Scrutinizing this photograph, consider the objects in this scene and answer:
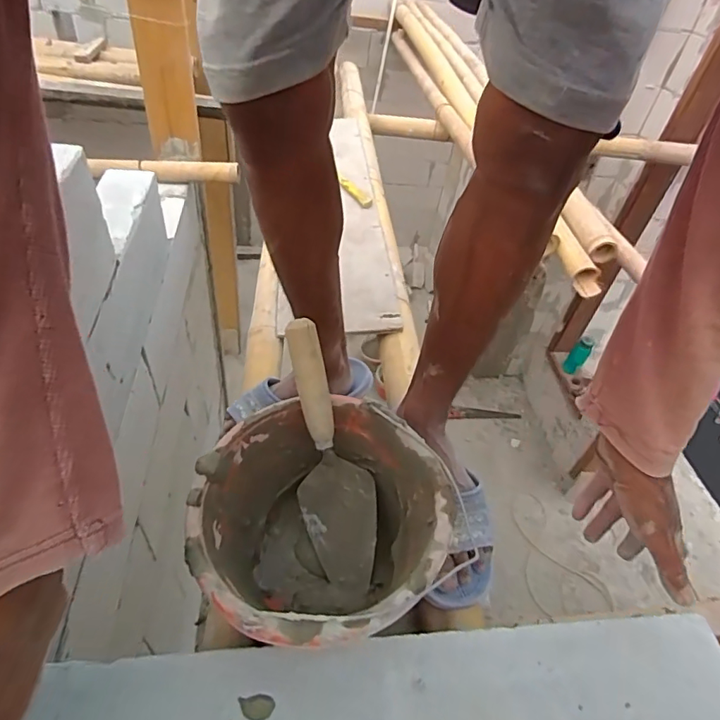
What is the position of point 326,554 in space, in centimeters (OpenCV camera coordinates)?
(-3.7, 21.5, 54.8)

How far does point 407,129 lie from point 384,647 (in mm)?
1651

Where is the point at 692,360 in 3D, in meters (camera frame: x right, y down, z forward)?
(0.217, 0.000, 0.318)

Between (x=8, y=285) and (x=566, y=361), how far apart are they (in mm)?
2569

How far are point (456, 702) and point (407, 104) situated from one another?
8.320 feet

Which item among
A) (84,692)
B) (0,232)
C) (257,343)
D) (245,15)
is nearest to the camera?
(0,232)

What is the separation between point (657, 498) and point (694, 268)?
0.646ft

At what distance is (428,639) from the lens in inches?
17.26

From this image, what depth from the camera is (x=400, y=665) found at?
420 mm

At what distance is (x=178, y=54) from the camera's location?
124.2cm

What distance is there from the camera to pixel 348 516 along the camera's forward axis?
21.73 inches

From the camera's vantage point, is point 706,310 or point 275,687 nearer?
point 706,310

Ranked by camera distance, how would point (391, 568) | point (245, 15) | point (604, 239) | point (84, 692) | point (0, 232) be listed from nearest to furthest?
point (0, 232)
point (245, 15)
point (84, 692)
point (391, 568)
point (604, 239)

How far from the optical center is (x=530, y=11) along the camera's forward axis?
29.5cm

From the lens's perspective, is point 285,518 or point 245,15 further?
point 285,518

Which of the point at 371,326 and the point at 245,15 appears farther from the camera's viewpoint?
the point at 371,326

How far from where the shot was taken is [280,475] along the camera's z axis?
1.924ft

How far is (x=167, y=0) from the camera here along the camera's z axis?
1138mm

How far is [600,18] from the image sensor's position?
0.28 meters

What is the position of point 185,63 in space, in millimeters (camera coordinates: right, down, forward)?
(-463, -791, 1266)

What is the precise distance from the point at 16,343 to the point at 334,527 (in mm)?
408

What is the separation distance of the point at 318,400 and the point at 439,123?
4.730ft

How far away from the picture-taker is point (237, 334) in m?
2.82
